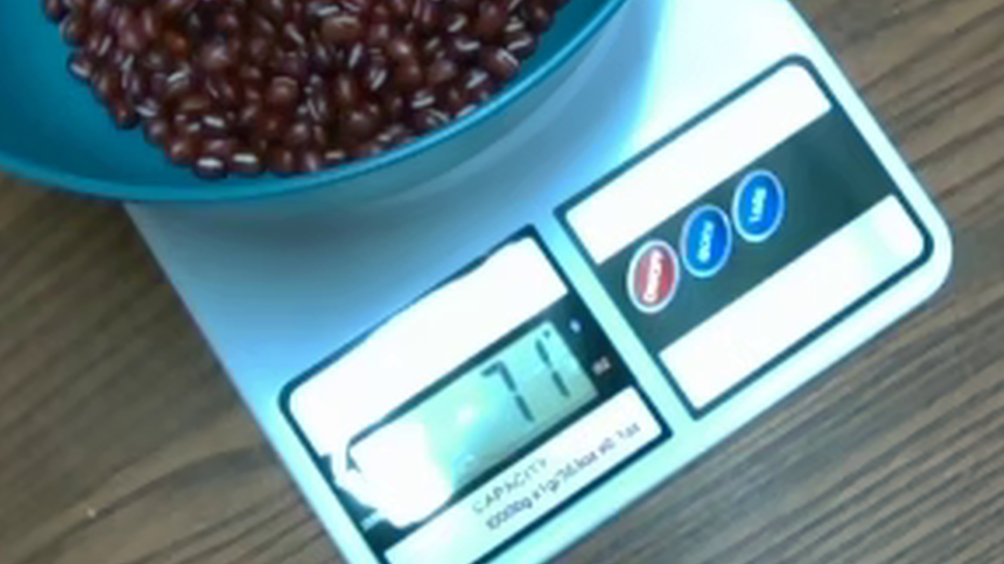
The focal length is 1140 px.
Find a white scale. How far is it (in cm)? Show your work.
Location: (502, 334)
Endpoints: (267, 431), (837, 68)
Span in the image = √((837 - 267)² + (431 - 68)²) = 676 px
Actual span ≈ 15.1 cm
Depth = focal length · actual span / span in the image = 1140 · 15.1 / 676 = 25.5 cm
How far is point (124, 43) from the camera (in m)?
0.237
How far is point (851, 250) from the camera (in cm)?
25.4
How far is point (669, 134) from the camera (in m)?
0.256
